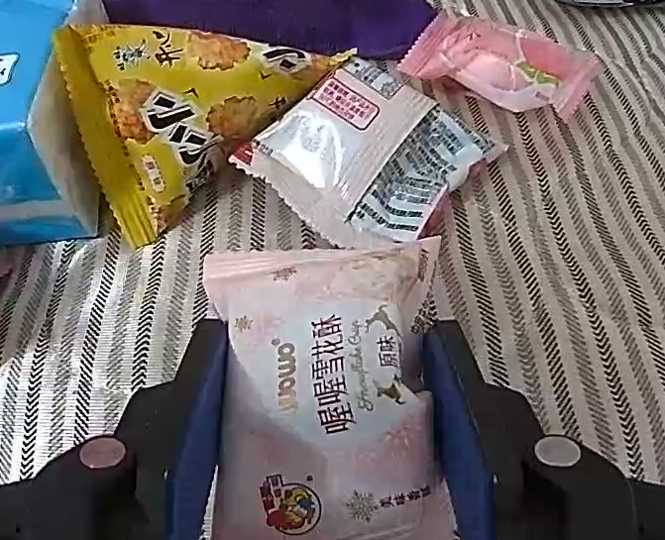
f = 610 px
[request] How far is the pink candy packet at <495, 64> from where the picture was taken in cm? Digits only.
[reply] 20.4
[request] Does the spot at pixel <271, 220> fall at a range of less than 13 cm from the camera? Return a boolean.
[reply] false
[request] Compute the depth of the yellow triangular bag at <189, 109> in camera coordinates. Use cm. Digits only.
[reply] 17.2
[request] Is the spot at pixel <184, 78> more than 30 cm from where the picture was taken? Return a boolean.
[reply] false
